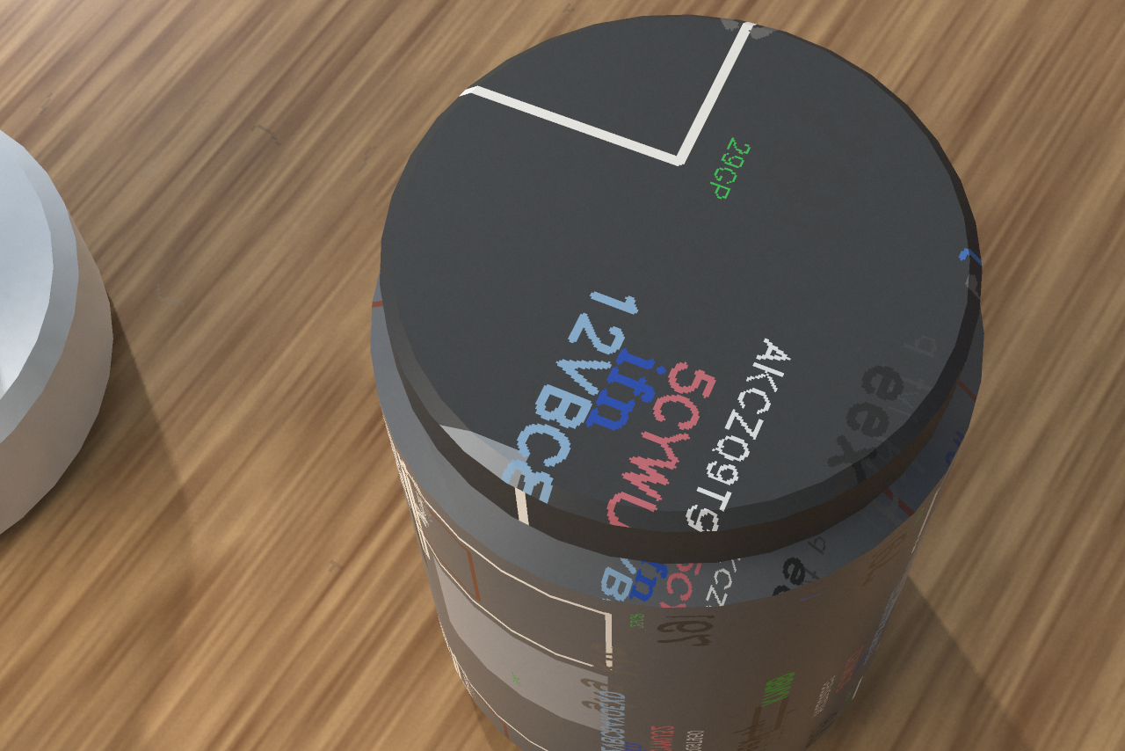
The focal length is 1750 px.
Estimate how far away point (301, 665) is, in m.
0.347
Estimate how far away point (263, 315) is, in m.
0.384
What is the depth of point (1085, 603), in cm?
34.8
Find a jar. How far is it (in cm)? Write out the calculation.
Position in the image: (674, 379)
Endpoints: (375, 382), (980, 382)
Size in pixels = 980 − 375 = 605 px
Actual size ≈ 8.5 cm
Depth = focal length × actual size / size in pixels = 1750 × 8.5 / 605 = 24.6 cm
